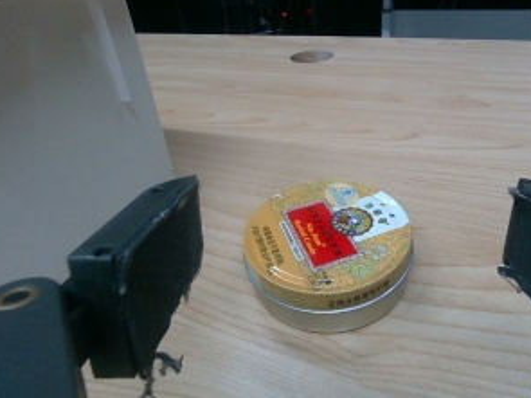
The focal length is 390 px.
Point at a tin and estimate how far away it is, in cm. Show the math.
Position in the image: (326, 253)
Endpoints: (245, 256), (411, 256)
Size in pixels = 411 - 245 = 166 px
Real size ≈ 6.5 cm
Distance = focal length * real size / size in pixels = 390 * 6.5 / 166 = 15.3 cm
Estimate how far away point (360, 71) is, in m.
0.396
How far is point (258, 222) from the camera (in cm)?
17.3
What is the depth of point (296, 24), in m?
1.844
